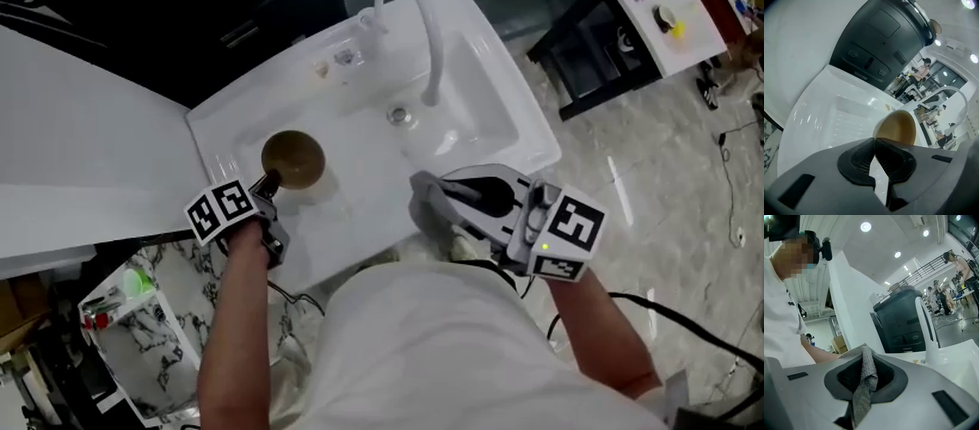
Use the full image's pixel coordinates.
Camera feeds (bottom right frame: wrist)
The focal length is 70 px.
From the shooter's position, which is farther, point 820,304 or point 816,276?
point 820,304

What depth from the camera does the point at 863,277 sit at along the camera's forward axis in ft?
8.294

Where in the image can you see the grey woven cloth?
(865, 382)

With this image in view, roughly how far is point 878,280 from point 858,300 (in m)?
4.758

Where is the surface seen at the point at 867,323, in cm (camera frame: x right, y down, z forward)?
(-3.6, 1.5, 63.3)

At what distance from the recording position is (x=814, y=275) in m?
1.158

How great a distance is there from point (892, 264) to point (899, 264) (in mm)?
704

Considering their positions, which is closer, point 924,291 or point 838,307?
point 838,307

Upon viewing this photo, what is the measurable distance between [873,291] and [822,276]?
1938mm

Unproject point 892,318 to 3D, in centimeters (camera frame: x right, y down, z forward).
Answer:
(22.0, -4.5, 69.9)

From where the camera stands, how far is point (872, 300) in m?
2.314

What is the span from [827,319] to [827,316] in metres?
0.182

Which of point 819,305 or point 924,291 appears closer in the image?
point 819,305

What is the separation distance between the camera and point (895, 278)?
14.497ft

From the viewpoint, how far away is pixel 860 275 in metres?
2.461

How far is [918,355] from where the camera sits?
379 millimetres

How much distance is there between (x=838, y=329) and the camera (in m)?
2.113

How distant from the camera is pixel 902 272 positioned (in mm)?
4073
